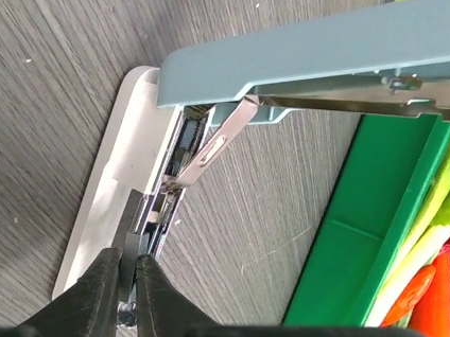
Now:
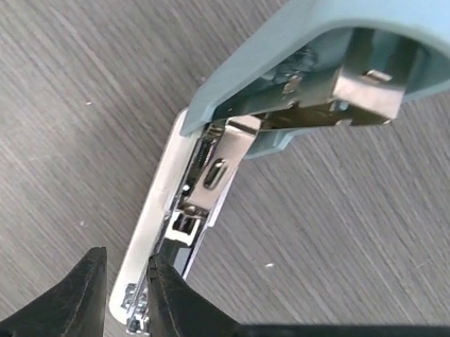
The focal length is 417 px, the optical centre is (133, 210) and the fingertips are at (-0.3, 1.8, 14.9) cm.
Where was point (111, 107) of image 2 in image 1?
[55, 67]
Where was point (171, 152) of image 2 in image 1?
[131, 120]
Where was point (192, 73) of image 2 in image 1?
[137, 29]
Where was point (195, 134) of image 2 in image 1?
[184, 105]
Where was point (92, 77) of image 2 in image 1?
[34, 24]
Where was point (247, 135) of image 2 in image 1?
[254, 110]
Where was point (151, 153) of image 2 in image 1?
[93, 122]
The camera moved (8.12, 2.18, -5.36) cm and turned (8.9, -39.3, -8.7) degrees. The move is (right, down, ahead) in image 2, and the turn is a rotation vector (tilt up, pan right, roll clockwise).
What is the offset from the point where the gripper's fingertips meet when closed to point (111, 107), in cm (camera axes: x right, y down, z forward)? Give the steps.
In image 1: (55, 67)
Lens distortion: small
Without the rotation = (55, 67) rotated by (-8.9, 39.3, 8.7) degrees = (379, 137)
Shift in x = 379 − 111 = 268 px
Pixels from centre = 379 − 133 = 246 px
Depth = (focal length × move right − pixels from centre × move ahead) ÷ shift = (417 × 8.12 − 246 × (-5.36)) ÷ 268 = (3386.04 − (-1318.56)) ÷ 268 = 4704.6 ÷ 268 = 17.6 cm
Right of the camera = (x − centre x) × depth ÷ focal length = (111 − 133) × 17.6 ÷ 417 = -0.9 cm
Down from the camera = (y − centre y) × depth ÷ focal length = (107 − 210) × 17.6 ÷ 417 = -4.3 cm
Offset = (right, down, depth) − fingertips = (-0.9, -4.3, 17.6) − (-0.3, 1.8, 14.9) = (-0.6, -6.1, 2.7) cm
Is that point where the fingertips would close? no
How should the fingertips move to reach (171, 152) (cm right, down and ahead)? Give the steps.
In image 1: (131, 120)
Lens distortion: small
Without the rotation = (131, 120) rotated by (-8.9, 39.3, 8.7) degrees = (480, 200)
Shift in x = 480 − 171 = 309 px
Pixels from centre = 480 − 133 = 347 px
Depth = (focal length × move right − pixels from centre × move ahead) ÷ shift = (417 × 8.12 − 347 × (-5.36)) ÷ 309 = (3386.04 − (-1859.92)) ÷ 309 = 5245.96 ÷ 309 = 17.0 cm
Right of the camera = (x − centre x) × depth ÷ focal length = (171 − 133) × 17.0 ÷ 417 = 1.5 cm
Down from the camera = (y − centre y) × depth ÷ focal length = (152 − 210) × 17.0 ÷ 417 = -2.4 cm
Offset = (right, down, depth) − fingertips = (1.5, -2.4, 17.0) − (-0.3, 1.8, 14.9) = (1.8, -4.2, 2.1) cm
Is that point where the fingertips would close? no
